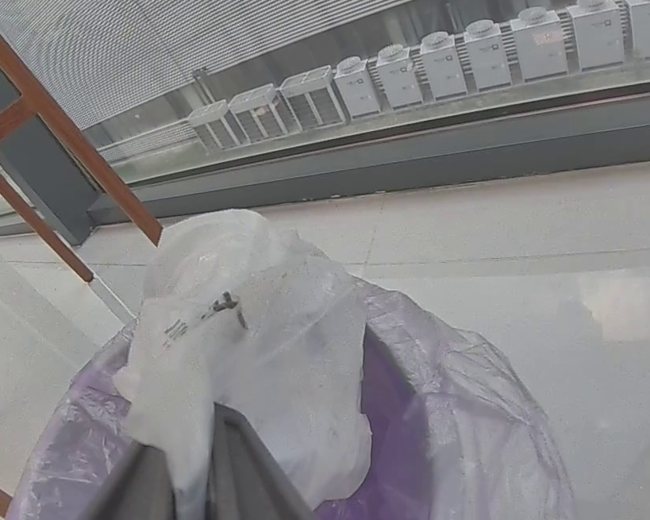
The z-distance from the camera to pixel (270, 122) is 0.686 m.
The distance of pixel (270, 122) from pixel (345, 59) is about 0.182 m.
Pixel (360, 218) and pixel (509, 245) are 0.210 m apart.
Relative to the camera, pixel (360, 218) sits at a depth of 0.603 m.
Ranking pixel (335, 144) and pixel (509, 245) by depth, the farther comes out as pixel (335, 144).
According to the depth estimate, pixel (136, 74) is 0.673 m from the camera.
